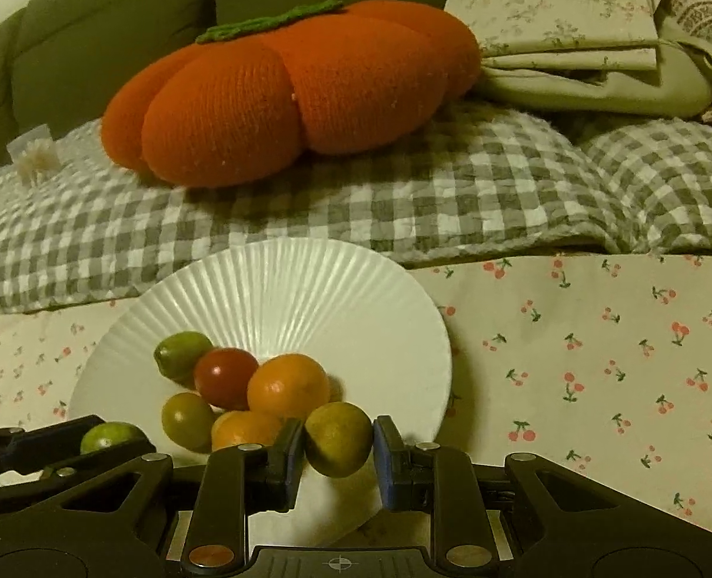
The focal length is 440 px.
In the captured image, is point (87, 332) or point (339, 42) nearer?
point (339, 42)

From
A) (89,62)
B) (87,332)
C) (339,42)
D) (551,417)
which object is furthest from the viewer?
(89,62)

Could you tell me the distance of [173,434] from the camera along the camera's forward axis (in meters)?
0.201

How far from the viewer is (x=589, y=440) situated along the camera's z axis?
0.187m

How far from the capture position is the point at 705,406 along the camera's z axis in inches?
7.02

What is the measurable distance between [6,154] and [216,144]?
966 millimetres

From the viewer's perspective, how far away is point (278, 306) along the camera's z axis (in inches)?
10.63

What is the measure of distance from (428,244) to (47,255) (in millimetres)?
346

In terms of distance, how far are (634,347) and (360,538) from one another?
0.186m

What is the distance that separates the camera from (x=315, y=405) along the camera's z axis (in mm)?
200

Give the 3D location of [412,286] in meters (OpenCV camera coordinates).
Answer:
(0.030, -0.001, 0.234)

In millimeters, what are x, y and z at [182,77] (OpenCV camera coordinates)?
(-132, -167, 295)

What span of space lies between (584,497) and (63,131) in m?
1.068

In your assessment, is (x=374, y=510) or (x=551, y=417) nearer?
(x=374, y=510)

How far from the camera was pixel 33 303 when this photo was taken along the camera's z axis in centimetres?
34.6

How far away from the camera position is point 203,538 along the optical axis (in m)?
0.058

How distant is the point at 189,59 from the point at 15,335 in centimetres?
31.0

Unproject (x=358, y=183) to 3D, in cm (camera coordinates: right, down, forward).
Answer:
(0.2, -7.9, 32.2)

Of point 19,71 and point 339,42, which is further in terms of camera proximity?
point 19,71

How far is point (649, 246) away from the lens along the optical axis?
270mm

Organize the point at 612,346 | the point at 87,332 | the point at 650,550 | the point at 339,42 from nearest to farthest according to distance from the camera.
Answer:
the point at 650,550 < the point at 612,346 < the point at 339,42 < the point at 87,332

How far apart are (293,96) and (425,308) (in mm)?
170

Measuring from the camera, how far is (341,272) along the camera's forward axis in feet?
0.862
